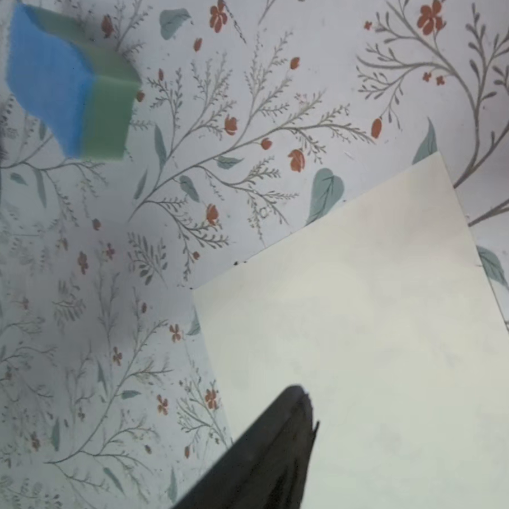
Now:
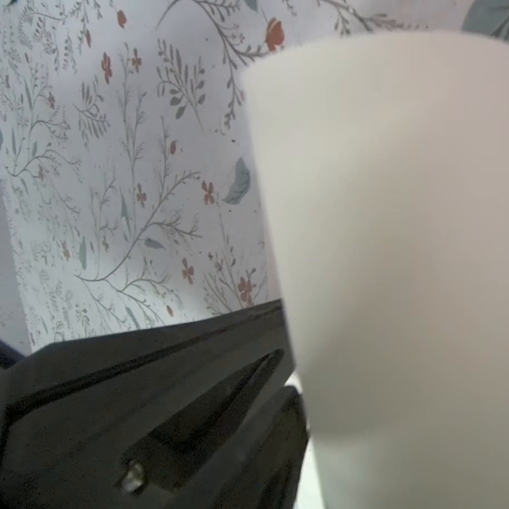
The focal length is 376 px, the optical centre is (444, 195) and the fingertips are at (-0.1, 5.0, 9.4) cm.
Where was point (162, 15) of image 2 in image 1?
[130, 216]
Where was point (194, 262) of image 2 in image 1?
[167, 395]
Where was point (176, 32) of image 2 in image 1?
[142, 225]
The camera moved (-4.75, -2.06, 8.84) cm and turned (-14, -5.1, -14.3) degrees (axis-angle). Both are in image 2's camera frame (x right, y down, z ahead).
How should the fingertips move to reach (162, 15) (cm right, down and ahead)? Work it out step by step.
In image 1: (130, 216)
Lens distortion: small, but non-square pixels can throw off triangulation
Depth by eye ~ 18.9 cm
Right of the camera ~ -14.3 cm
Down from the camera ~ -8.5 cm
Offset = (right, down, depth) - fingertips = (-14.3, -8.5, 18.9) - (-0.1, 5.0, 9.4) = (-14.2, -13.5, 9.5) cm
Is that point where the fingertips would close? no
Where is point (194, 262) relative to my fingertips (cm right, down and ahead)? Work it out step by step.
In image 1: (167, 395)
Lens distortion: small, but non-square pixels can throw off triangulation
Depth by eye ~ 20.7 cm
Right of the camera ~ -13.8 cm
Down from the camera ~ 3.5 cm
Offset = (right, down, depth) - fingertips = (-13.8, 3.5, 20.7) - (-0.1, 5.0, 9.4) = (-13.7, -1.5, 11.3) cm
Is that point where the fingertips would close? no
